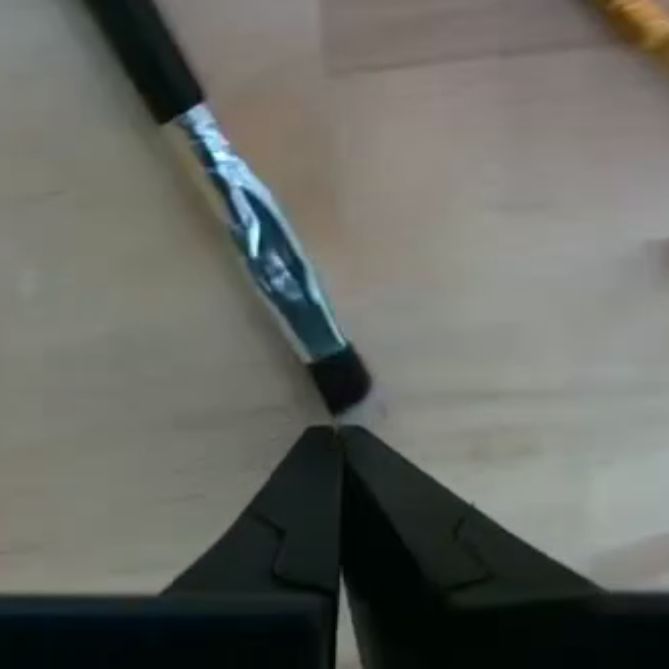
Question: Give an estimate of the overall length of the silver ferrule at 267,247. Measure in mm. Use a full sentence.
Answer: Along its longest axis, the silver ferrule at 267,247 measures 41 mm.

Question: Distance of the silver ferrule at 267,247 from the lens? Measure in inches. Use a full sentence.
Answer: The camera sees the silver ferrule at 267,247 at a depth of 3.8 in.

